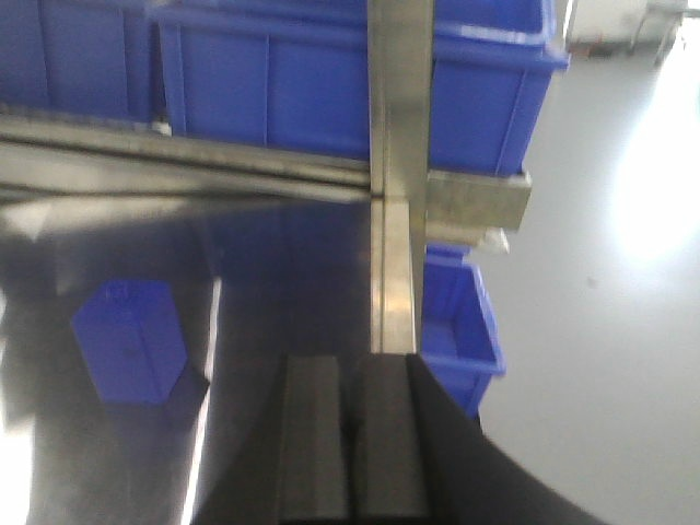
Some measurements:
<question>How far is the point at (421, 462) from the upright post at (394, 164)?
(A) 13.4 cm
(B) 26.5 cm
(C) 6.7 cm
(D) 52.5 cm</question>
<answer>(D) 52.5 cm</answer>
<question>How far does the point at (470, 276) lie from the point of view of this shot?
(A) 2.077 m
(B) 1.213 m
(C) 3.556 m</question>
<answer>(B) 1.213 m</answer>
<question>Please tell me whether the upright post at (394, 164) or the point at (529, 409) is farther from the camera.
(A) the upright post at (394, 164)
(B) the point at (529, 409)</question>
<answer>(B) the point at (529, 409)</answer>
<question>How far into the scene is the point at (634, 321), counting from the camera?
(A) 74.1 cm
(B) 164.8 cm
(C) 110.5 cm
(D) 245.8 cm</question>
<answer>(B) 164.8 cm</answer>
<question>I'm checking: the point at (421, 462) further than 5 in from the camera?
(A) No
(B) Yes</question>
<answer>(A) No</answer>
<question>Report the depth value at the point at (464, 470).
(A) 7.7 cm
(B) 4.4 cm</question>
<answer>(A) 7.7 cm</answer>
